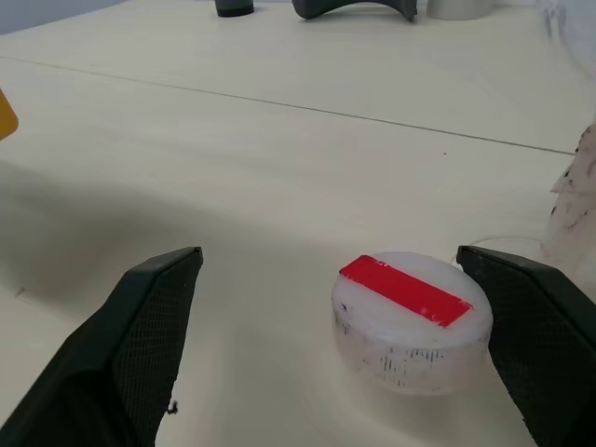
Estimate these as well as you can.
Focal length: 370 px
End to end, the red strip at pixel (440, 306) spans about 2.8 cm.
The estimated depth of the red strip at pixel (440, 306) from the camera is 7.9 cm.
